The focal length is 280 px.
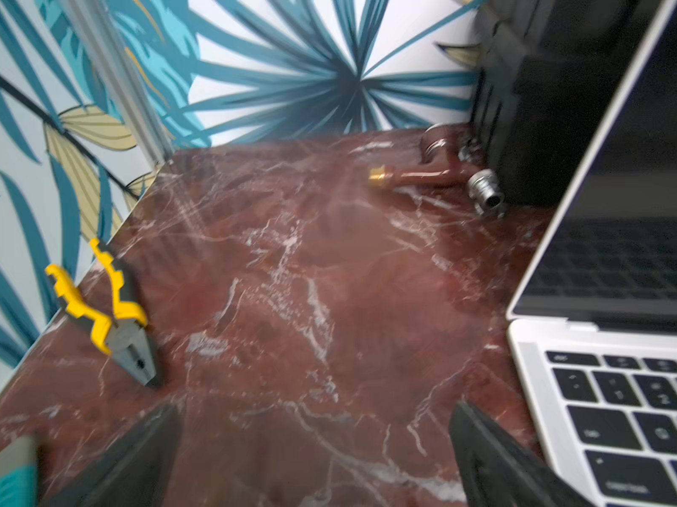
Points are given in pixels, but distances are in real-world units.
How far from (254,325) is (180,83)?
1.159 feet

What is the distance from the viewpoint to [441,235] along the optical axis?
0.840 feet

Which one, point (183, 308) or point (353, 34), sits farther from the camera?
point (353, 34)

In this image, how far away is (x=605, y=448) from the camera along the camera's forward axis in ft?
0.49

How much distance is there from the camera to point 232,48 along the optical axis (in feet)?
1.14

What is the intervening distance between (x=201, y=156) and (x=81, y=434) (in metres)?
0.32

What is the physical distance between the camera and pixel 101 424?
163 millimetres

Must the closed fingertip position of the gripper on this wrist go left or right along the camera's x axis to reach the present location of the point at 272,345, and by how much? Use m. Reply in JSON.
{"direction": "left", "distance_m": 0.038}

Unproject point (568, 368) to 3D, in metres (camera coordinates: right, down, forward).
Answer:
(0.127, 0.060, 0.172)

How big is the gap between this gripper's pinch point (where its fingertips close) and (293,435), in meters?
0.08

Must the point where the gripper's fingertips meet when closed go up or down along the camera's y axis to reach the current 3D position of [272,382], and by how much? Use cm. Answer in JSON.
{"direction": "down", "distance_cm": 2.7}

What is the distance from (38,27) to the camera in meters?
0.26

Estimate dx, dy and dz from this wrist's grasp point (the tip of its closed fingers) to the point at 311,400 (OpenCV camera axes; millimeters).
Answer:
(-8, 34, 76)

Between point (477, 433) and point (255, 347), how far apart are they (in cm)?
14.9

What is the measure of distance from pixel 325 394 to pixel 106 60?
0.45 m

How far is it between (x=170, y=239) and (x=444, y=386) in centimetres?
26.6

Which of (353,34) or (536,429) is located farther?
(353,34)

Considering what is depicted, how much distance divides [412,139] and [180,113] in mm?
334

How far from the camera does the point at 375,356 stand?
0.19 meters

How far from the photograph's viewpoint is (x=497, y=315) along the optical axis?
20.4 centimetres

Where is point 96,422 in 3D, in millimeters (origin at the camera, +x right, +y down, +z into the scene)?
(-153, 100, 164)

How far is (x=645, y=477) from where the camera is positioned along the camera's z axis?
141mm

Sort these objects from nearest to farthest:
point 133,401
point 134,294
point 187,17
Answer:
point 133,401 < point 134,294 < point 187,17

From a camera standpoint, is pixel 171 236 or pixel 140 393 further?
pixel 171 236

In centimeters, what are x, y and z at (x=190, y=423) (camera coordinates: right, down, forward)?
(-9.0, 9.7, 16.4)

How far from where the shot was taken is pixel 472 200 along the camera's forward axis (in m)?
0.28

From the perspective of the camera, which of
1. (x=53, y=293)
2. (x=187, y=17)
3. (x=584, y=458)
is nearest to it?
(x=584, y=458)
